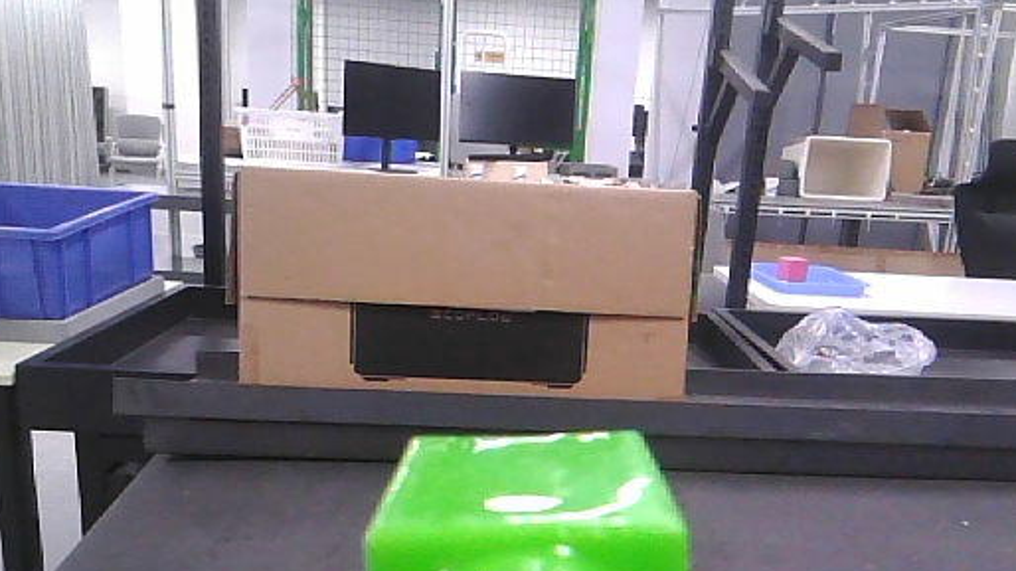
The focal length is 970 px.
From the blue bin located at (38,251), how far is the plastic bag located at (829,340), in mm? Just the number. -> 1324
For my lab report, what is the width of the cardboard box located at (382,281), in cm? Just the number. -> 21.1
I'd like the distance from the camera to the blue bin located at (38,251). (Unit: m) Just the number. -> 1.470
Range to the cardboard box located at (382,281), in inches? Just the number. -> 38.4
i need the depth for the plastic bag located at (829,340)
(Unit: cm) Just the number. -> 178.0
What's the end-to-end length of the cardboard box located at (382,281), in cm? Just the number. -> 44.7
